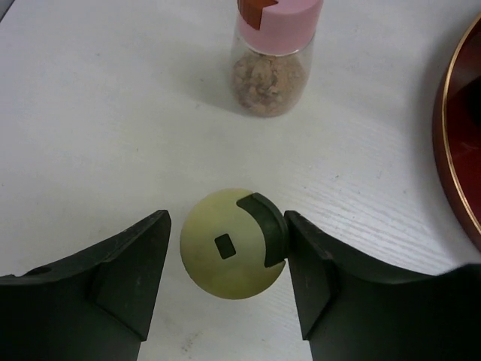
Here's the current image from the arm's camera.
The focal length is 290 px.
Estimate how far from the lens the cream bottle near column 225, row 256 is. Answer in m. That's 0.123 m.
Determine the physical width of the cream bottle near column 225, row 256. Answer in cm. That'd be about 4.8 cm.
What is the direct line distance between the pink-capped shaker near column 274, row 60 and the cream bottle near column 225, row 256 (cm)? Somewhere around 12.3 cm.
